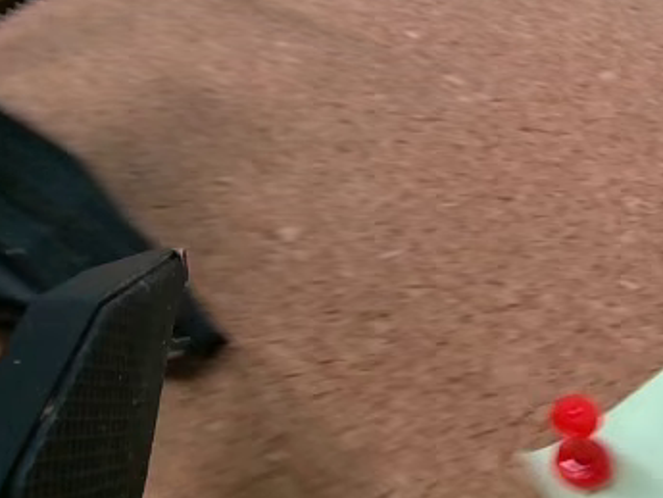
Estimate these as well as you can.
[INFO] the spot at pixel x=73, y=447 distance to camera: 0.069 m
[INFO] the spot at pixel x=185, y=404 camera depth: 0.129 m
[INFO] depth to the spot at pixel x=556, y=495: 0.108 m
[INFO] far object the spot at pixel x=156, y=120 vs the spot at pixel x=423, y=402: The spot at pixel x=156, y=120
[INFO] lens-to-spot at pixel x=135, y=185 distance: 0.172 m
